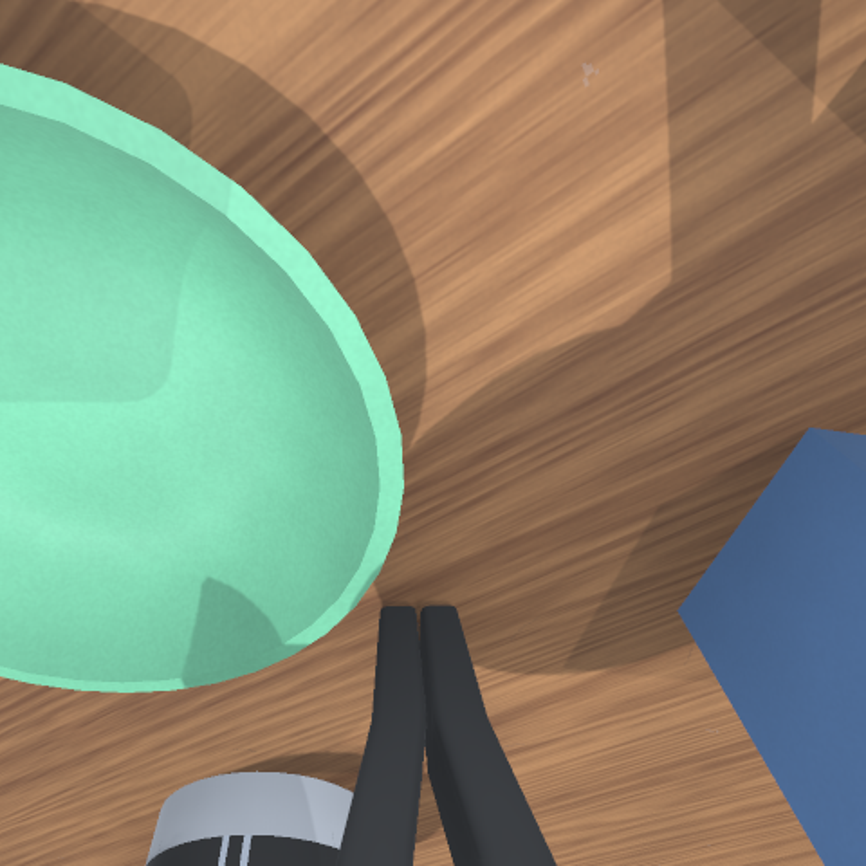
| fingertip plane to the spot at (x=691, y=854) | 0.6 centimetres |
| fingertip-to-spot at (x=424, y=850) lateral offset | 0.9 centimetres right |
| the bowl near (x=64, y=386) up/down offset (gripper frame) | 6.2 centimetres up |
